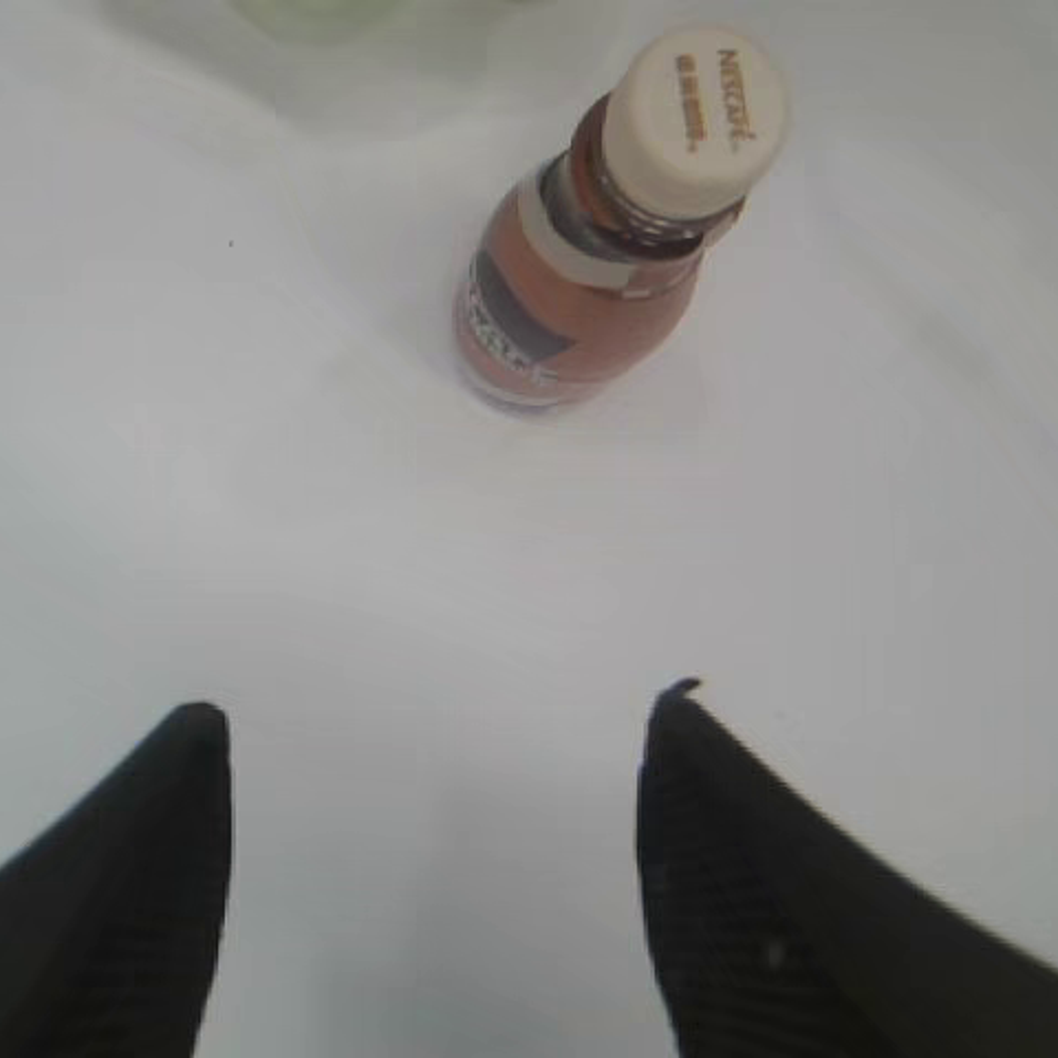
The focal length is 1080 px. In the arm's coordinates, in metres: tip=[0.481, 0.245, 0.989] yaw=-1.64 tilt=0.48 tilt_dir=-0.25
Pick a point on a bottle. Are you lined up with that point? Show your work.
Bottle: pixel (585, 265)
Going straight down, the gripper lands at: (361, 665)
Error right in the image ≈ 0.045 m
Error up in the image ≈ 0.096 m
Image right, in the arm's axes = (cos(yaw), sin(yaw)) = (cos(-1.64), sin(-1.64)) = (-0.069, -0.998)
Image up, in the arm's axes = (-sin(yaw), cos(yaw)) = (0.998, -0.069)
Move = error right × image right + error up × image up = 0.045 × (-0.069, -0.998) + 0.096 × (0.998, -0.069) = (0.093, -0.052) m
Target = tip + move = (0.481, 0.245) + (0.093, -0.052) = (0.574, 0.193) m
Length of the move = √(0.093² + (-0.052)²) = 0.107 m
Lined up (within 0.02 m)? 0.107 ≥ 0.02, so no
